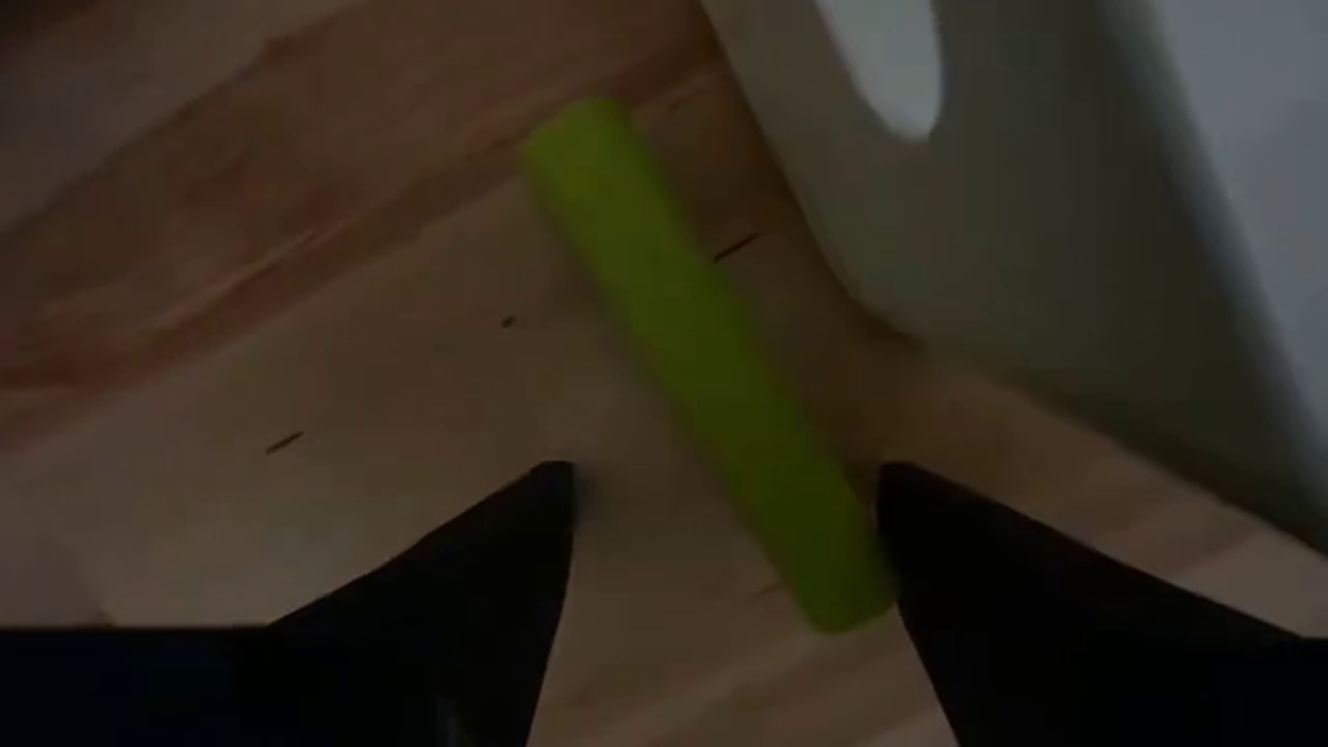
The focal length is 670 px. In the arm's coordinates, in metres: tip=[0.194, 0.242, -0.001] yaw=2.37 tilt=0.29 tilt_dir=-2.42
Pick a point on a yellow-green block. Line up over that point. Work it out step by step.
Yellow-green block: at (696, 355)
Going straight down, the gripper lands at: (731, 497)
Offset right in the picture ≈ -0.007 m
Offset up in the picture ≈ 0.023 m
Picture right, in the arm's axes = (cos(yaw), sin(yaw)) = (cos(2.37), sin(2.37)) = (-0.717, 0.697)
Picture up, in the arm's axes = (-sin(yaw), cos(yaw)) = (-0.697, -0.717)
Move = offset right × picture right + offset up × picture up = -0.007 × (-0.717, 0.697) + 0.023 × (-0.697, -0.717) = (-0.011, -0.021) m
Target = tip + move = (0.194, 0.242) + (-0.011, -0.021) = (0.183, 0.221) m
Distance to move = √((-0.011)² + (-0.021)²) = 0.024 m
Lined up to begin with (within 0.02 m)? 0.024 ≥ 0.02, so no
